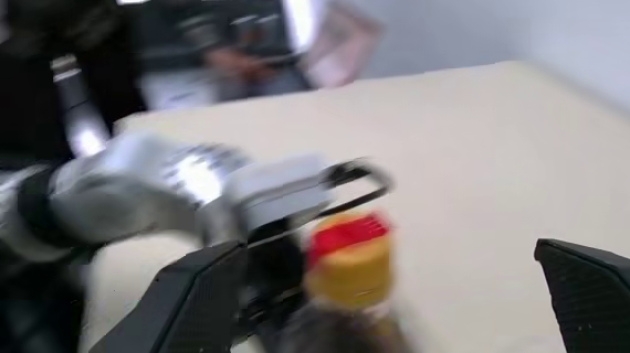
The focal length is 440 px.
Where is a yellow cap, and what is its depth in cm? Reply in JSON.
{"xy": [349, 273], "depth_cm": 14.1}
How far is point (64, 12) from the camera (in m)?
0.904
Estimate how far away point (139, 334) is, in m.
0.063
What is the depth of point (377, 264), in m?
0.143
